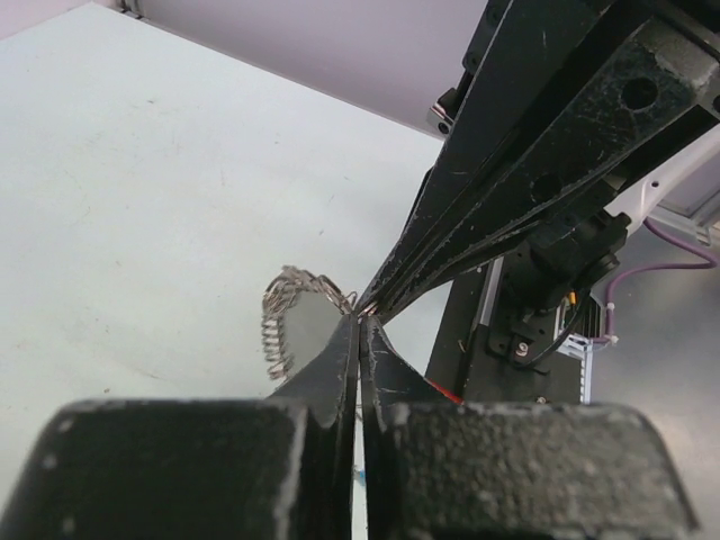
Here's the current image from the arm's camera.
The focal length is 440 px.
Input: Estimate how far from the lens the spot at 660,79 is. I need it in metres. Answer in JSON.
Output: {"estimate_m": 0.103}
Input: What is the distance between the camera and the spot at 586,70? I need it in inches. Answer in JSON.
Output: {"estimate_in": 4.5}
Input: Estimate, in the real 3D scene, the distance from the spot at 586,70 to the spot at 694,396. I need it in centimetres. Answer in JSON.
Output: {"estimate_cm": 51.4}
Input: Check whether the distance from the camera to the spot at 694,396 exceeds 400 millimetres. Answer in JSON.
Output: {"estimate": true}
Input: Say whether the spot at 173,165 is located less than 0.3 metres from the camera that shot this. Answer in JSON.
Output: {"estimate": false}
